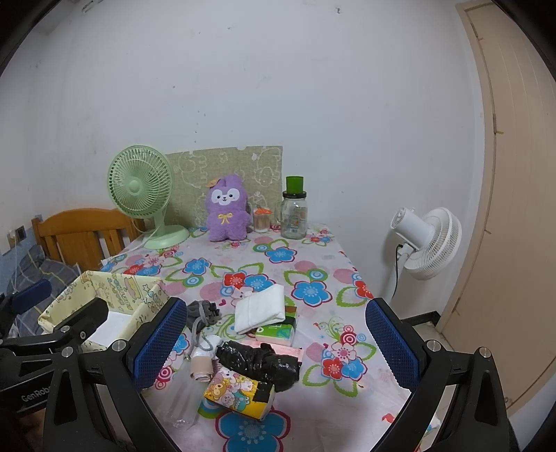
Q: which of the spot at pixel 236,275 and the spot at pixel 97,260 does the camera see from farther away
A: The spot at pixel 97,260
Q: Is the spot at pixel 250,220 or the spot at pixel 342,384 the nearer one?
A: The spot at pixel 342,384
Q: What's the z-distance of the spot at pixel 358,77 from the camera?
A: ~58.6 cm
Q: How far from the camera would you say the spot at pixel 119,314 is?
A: ~31.4 cm
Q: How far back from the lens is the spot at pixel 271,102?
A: ~62.8 cm
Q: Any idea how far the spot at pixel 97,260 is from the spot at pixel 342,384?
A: ~112.7 cm
